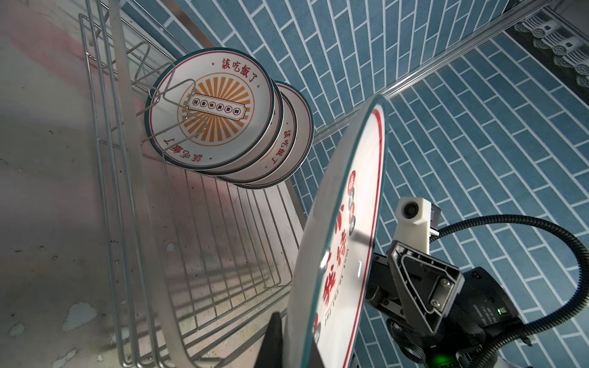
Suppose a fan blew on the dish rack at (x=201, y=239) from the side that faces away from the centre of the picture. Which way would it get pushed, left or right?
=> right
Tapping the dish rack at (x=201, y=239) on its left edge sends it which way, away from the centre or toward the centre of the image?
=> toward the centre
